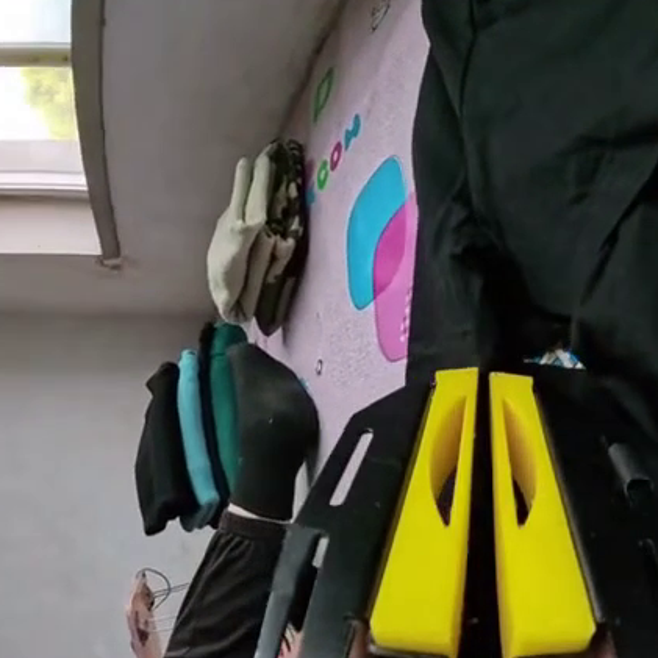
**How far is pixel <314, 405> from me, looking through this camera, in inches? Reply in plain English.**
Looking through the camera, pixel <314, 405> is about 19.1 inches away.

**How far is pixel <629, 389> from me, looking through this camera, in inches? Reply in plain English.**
Looking through the camera, pixel <629, 389> is about 4.6 inches away.

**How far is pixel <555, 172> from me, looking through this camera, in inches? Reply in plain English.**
Looking through the camera, pixel <555, 172> is about 6.3 inches away.

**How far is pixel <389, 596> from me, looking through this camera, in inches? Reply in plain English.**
Looking through the camera, pixel <389, 596> is about 2.3 inches away.

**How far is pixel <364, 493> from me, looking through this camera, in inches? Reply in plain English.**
Looking through the camera, pixel <364, 493> is about 3.1 inches away.

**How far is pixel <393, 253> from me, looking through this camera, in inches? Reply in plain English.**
Looking through the camera, pixel <393, 253> is about 13.1 inches away.

